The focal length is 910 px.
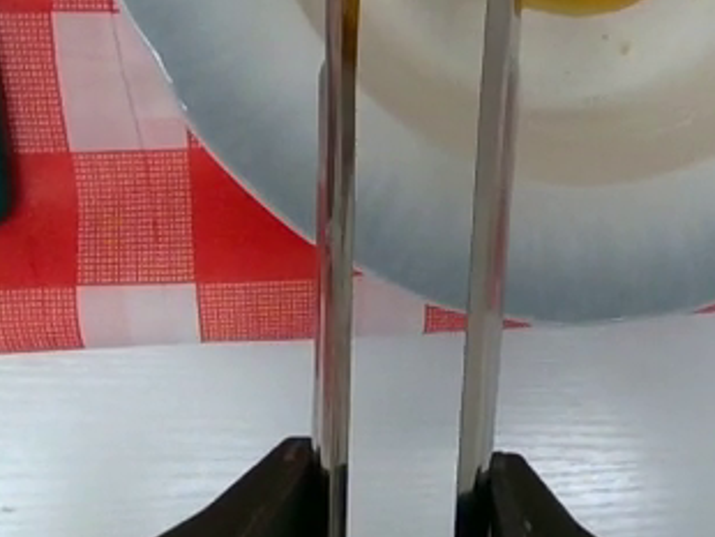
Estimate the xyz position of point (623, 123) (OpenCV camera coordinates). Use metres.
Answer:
(0.065, -0.035, 0.220)

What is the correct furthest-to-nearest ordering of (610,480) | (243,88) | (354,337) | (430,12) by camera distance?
(610,480), (354,337), (430,12), (243,88)

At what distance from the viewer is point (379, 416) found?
0.832 ft

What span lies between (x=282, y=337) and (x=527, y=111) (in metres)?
0.083

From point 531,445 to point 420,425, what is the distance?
3.4 cm

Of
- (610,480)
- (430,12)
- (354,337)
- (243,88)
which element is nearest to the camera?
(243,88)

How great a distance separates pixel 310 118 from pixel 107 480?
0.120m

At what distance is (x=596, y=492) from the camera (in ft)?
0.879

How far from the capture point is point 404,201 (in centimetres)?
20.0

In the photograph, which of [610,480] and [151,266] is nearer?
[151,266]

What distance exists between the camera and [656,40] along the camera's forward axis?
0.735 ft

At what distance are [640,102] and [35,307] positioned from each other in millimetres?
154

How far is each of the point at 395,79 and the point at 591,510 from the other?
0.146 metres

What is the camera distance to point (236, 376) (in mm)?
247

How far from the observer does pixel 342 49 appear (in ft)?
0.649

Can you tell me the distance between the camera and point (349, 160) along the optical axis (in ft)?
0.641

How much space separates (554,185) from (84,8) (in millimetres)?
114

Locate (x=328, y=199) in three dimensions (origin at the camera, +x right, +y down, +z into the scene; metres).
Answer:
(-0.006, -0.014, 0.195)

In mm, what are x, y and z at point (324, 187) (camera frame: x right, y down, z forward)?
(-7, -17, 195)

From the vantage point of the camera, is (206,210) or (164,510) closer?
(206,210)

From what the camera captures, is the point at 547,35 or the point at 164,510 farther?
the point at 164,510

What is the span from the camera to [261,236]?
0.226m

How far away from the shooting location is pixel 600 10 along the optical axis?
203mm
